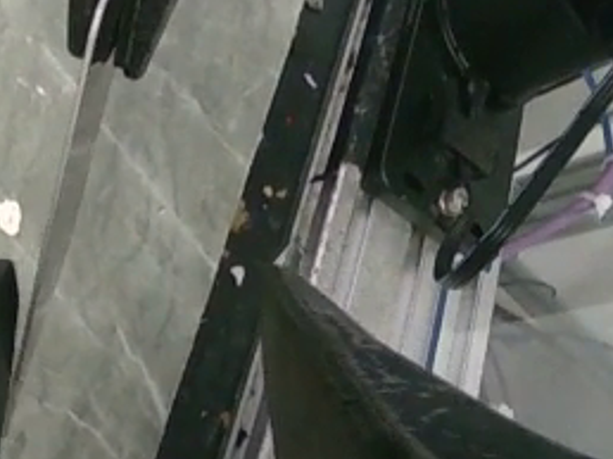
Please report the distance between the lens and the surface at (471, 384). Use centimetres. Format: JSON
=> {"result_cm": 38.0}
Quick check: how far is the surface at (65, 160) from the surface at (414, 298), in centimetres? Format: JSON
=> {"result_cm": 15.7}
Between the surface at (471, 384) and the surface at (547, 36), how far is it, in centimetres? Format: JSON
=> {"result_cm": 13.7}
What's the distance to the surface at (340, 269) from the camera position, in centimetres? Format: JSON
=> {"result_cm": 35.2}
